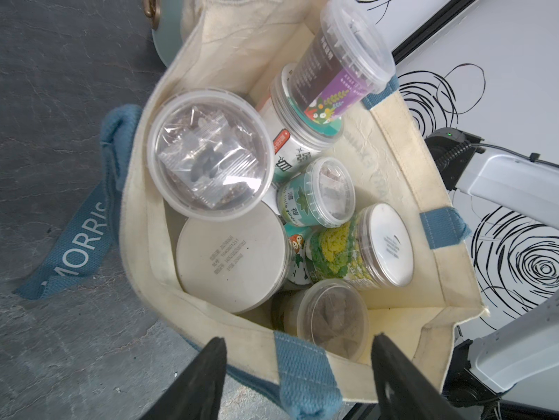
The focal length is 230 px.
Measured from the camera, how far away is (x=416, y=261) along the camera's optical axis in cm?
25.0

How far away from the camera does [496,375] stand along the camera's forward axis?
1.082 feet

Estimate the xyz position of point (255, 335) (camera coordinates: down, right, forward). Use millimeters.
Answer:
(68, -13, 138)

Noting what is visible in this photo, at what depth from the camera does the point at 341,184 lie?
0.251 m

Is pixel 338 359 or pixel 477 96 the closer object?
pixel 338 359

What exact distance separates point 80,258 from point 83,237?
0.019 m

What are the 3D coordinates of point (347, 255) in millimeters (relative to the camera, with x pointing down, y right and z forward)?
(44, 70, 235)

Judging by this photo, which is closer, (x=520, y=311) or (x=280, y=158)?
(x=280, y=158)

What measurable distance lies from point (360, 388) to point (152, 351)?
0.723ft

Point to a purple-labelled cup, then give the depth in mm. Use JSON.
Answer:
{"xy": [342, 65], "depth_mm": 163}

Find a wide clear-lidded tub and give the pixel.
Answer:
(208, 152)

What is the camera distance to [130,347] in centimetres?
24.7

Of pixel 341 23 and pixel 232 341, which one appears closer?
pixel 232 341

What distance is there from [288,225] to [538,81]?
70.5 centimetres

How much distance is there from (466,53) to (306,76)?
715 mm

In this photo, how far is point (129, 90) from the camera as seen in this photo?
0.316 m

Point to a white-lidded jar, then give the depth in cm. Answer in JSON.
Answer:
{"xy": [389, 243], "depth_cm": 23.1}

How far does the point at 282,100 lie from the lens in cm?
20.7

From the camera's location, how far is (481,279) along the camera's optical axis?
2.031 feet

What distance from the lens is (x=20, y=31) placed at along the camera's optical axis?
270 millimetres
